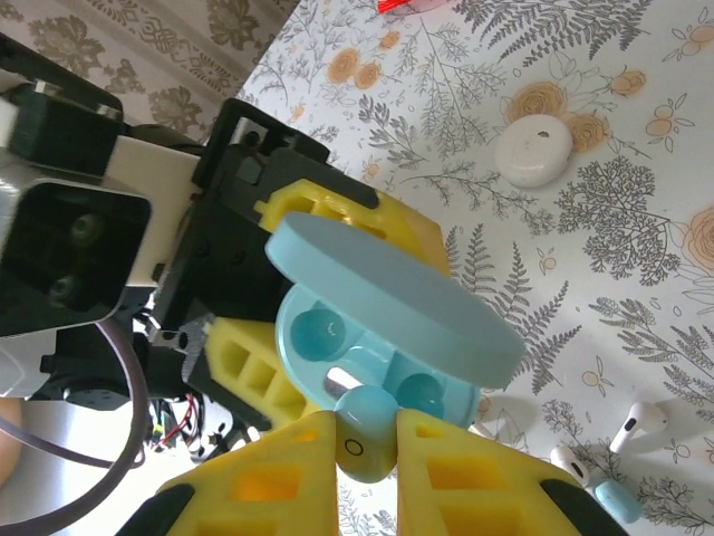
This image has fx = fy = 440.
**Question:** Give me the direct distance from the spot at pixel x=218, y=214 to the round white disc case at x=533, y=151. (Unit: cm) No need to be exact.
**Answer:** About 22 cm apart.

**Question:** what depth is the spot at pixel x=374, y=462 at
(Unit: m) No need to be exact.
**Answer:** The depth is 0.09 m.

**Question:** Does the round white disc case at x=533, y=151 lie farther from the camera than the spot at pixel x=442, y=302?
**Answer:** yes

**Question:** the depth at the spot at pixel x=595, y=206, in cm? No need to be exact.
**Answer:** That's 27 cm.

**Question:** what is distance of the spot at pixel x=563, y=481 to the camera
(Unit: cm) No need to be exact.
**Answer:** Roughly 6 cm from the viewpoint.

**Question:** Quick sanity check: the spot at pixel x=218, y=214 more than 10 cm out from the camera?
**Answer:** yes

